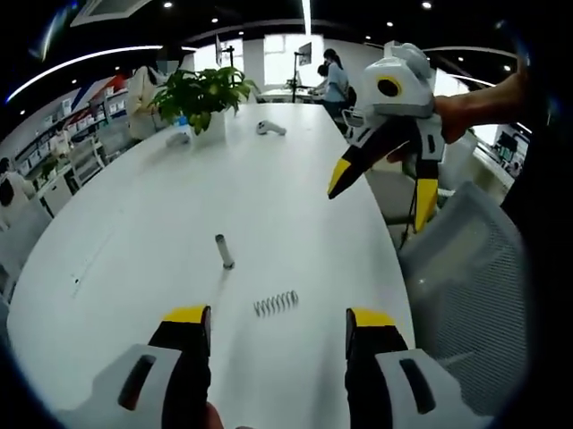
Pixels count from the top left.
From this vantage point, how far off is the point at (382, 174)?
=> 1026mm
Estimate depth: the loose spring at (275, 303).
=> 212mm
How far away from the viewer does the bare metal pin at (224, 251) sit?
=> 228mm
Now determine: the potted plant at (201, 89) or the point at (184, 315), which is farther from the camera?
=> The potted plant at (201, 89)
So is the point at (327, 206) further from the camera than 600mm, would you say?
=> No
